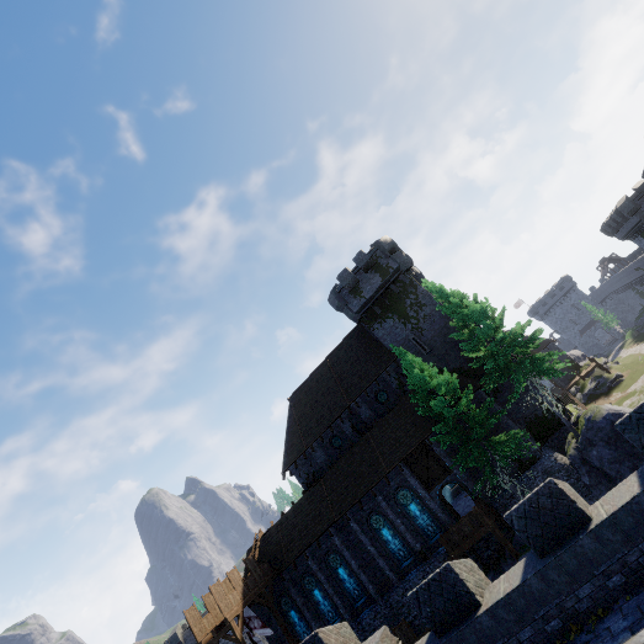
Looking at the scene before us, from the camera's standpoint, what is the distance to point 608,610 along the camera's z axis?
7.83 m

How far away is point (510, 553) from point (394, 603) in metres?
10.3

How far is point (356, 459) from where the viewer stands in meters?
33.3

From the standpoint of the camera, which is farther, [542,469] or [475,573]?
[542,469]

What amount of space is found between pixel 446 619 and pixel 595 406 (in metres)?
20.3

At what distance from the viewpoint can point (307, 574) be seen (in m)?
33.6

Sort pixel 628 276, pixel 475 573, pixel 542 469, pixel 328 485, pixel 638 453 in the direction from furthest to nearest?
pixel 628 276, pixel 328 485, pixel 542 469, pixel 638 453, pixel 475 573

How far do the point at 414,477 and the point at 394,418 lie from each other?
14.6 ft

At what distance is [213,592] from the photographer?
28.7m

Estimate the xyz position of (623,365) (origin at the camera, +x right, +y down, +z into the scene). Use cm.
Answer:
(4603, 624, 6139)

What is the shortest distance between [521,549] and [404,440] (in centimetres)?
943

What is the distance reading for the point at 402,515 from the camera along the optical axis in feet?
100

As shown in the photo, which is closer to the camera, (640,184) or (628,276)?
(640,184)

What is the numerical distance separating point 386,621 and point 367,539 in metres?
5.24

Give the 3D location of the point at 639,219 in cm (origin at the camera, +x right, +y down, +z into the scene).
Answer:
(3805, -1242, 4686)

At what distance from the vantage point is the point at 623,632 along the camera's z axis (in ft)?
23.3

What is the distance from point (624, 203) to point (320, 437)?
147 feet

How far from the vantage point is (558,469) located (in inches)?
1020

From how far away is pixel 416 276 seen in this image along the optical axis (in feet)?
114

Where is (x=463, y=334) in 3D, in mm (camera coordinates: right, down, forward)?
(9420, 688, 26376)

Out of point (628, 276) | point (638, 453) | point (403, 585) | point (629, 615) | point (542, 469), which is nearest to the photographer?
point (629, 615)

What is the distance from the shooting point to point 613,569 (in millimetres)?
7895

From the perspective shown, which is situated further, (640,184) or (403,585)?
(640,184)
